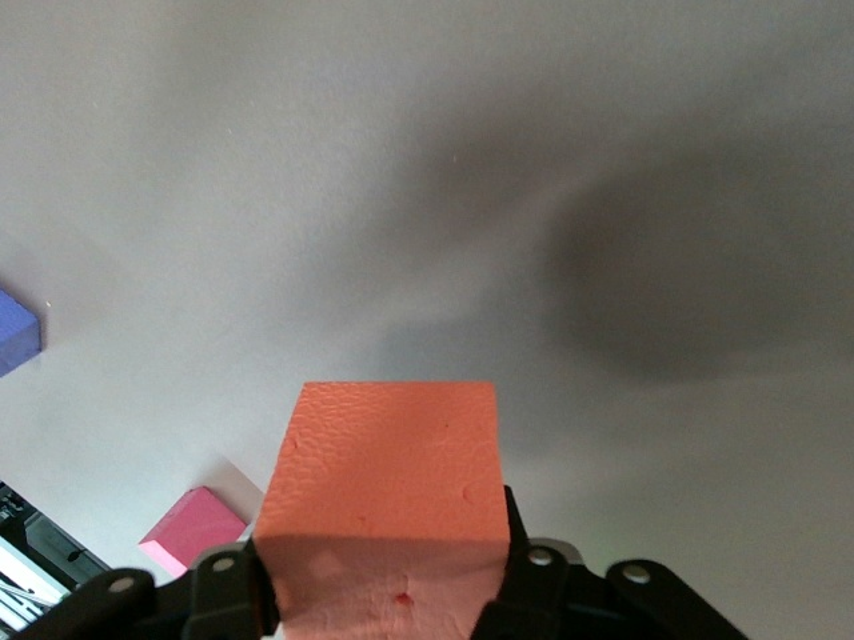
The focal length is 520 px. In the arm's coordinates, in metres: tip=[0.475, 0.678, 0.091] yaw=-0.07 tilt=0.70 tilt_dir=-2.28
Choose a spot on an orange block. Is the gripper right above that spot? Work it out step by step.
Orange block: pixel (380, 536)
Going straight down, the gripper lands at: (496, 343)
Gap right in the image ≈ 0.016 m, after correcting for the viewing angle (in raw pixels, the point is left of the landing spot)
Gap up in the image ≈ 0.044 m, after correcting for the viewing angle (in raw pixels, the point is below the landing spot)
Image right, in the arm's axes = (cos(yaw), sin(yaw)) = (cos(-0.07), sin(-0.07)) = (0.998, -0.070)
Image up, in the arm's axes = (-sin(yaw), cos(yaw)) = (0.070, 0.998)
Move = gap right * image right + gap up * image up = 0.016 * (0.998, -0.070) + 0.044 * (0.070, 0.998) = (0.019, 0.043) m
New position = tip + move = (0.475, 0.678) + (0.019, 0.043) = (0.494, 0.721) m
Length of the move = sqrt(0.019^2 + 0.043^2) = 0.047 m
Lined up (within 0.02 m)? 0.047 >= 0.02, so no
